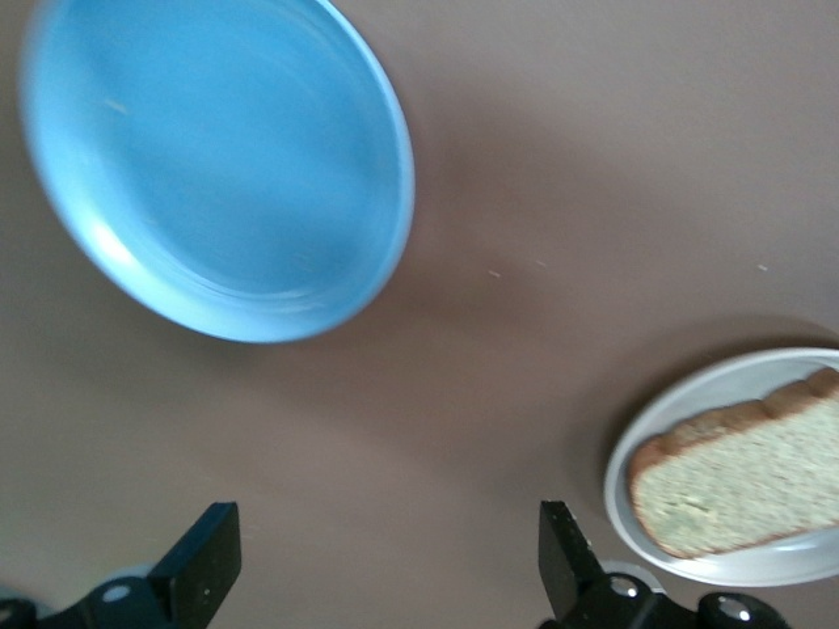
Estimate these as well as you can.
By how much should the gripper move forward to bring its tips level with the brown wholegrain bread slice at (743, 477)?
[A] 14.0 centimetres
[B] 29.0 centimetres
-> [A]
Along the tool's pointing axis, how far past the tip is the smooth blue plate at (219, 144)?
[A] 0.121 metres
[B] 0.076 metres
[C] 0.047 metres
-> [A]
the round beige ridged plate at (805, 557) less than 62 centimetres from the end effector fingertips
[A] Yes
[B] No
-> [A]
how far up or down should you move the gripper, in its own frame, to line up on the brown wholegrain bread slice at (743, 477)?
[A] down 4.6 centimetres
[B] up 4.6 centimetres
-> [A]
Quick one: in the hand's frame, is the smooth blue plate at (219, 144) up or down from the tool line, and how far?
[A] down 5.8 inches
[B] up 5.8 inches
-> [B]
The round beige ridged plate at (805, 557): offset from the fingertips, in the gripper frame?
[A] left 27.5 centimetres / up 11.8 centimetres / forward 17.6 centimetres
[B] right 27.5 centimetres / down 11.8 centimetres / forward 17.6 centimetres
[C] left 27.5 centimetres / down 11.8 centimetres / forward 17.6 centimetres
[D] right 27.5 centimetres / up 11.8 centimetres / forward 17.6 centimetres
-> [B]
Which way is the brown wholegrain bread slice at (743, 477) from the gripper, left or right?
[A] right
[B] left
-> [A]
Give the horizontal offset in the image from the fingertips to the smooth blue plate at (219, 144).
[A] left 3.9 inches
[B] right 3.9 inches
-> [A]
